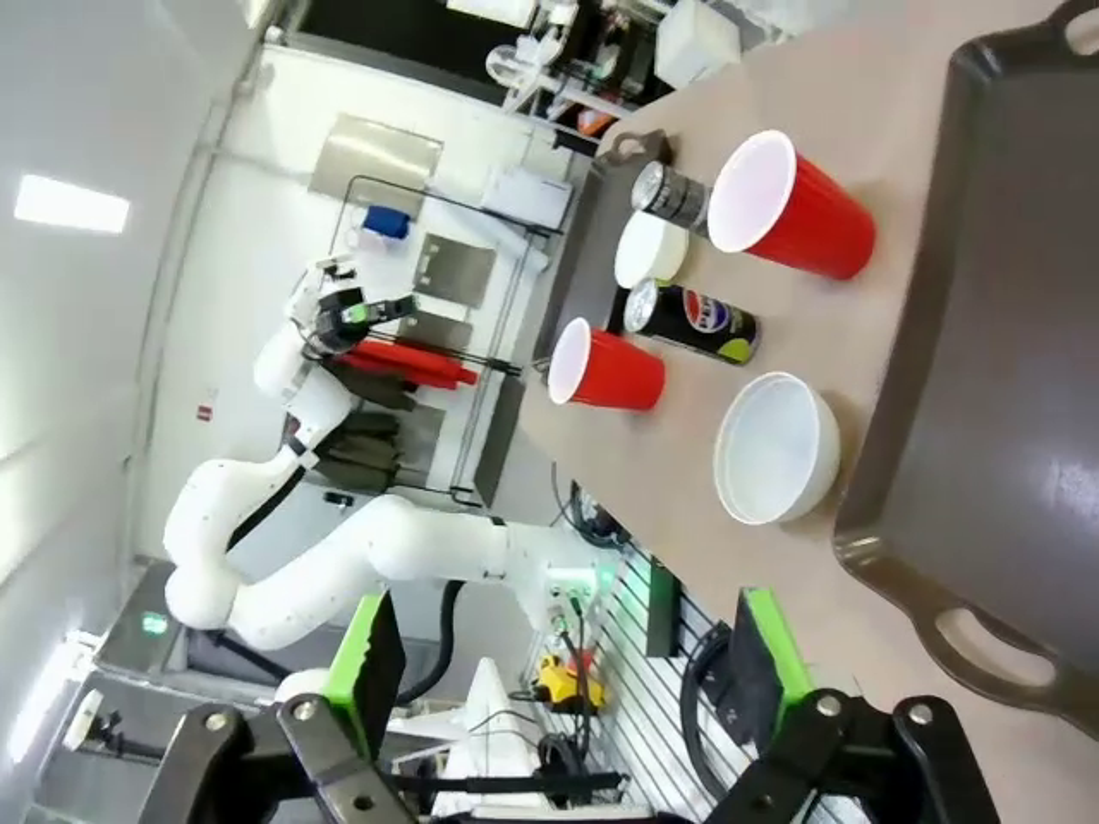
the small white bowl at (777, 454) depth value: 481 millimetres
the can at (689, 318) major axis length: 124 millimetres
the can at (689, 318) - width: 46 millimetres
